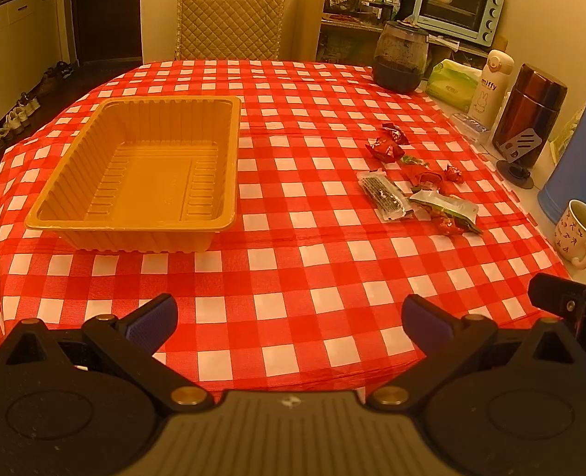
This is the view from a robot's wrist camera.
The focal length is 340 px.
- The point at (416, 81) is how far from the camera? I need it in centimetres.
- 72.1cm
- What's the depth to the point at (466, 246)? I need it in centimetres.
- 40.2cm
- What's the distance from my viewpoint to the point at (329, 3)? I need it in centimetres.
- 117.5cm
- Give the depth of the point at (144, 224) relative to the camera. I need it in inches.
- 11.1in
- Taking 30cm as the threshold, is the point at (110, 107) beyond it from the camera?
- yes
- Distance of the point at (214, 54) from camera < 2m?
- yes
